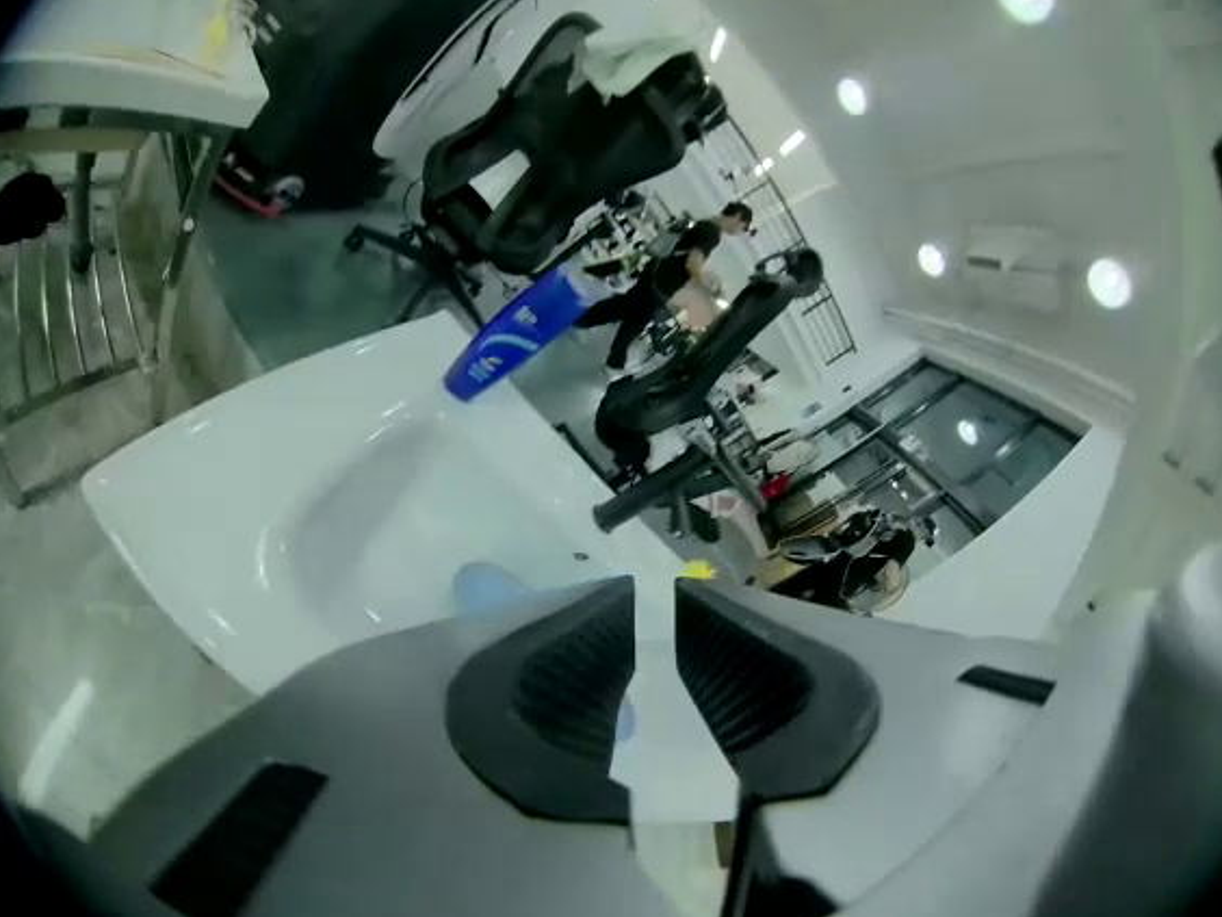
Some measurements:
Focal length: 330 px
the blue bottle distance to camera = 29.3 cm
the blue bottle width across = 5.1 cm
